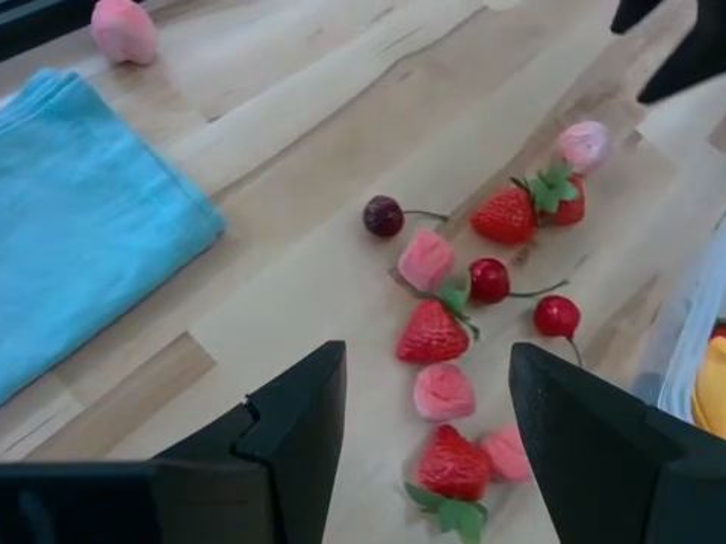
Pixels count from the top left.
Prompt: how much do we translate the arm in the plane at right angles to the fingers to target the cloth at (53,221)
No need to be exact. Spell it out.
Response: seventeen centimetres left, then zero centimetres up

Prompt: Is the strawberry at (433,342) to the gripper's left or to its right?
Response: right

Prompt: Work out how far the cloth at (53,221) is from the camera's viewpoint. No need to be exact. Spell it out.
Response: twenty-three centimetres

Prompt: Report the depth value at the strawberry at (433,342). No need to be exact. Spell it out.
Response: twenty-four centimetres

